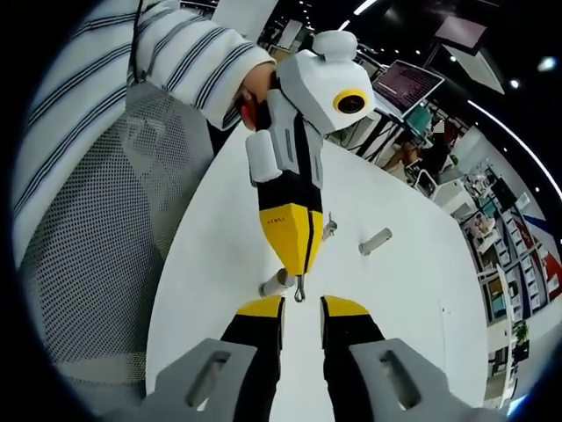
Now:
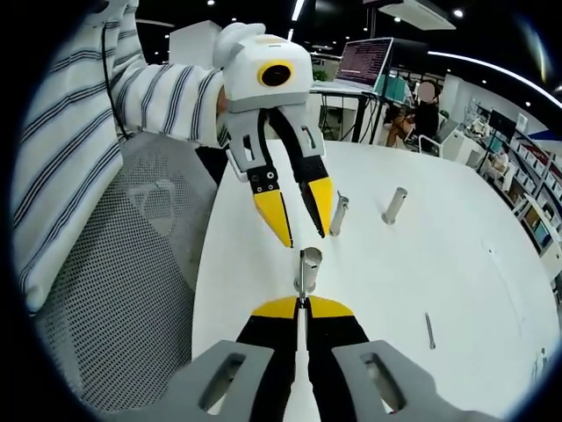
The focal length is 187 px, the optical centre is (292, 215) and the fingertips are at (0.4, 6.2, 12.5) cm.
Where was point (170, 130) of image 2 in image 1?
[173, 88]
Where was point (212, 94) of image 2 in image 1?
[240, 69]
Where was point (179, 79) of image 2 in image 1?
[206, 36]
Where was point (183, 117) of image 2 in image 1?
[193, 78]
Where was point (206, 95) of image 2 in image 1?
[232, 67]
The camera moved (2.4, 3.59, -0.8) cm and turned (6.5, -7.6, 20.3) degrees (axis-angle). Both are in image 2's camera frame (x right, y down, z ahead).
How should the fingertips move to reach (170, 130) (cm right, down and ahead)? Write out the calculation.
Match in image 1: (173, 88)
Lens distortion: too large to triangulate
Depth by eye ≈ 18.1 cm
Right of the camera ≈ -15.5 cm
Down from the camera ≈ -10.7 cm
Offset = (right, down, depth) - fingertips = (-15.5, -10.7, 18.1) - (0.4, 6.2, 12.5) = (-15.9, -16.9, 5.6) cm
Would the fingertips close on that exact spot? no
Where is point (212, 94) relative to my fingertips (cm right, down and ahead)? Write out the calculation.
Match in image 1: (240, 69)
Lens distortion: too large to triangulate
Depth by eye ≈ 16.3 cm
Right of the camera ≈ -9.0 cm
Down from the camera ≈ -13.6 cm
Offset = (right, down, depth) - fingertips = (-9.0, -13.6, 16.3) - (0.4, 6.2, 12.5) = (-9.4, -19.8, 3.8) cm
Would the fingertips close on that exact spot? no
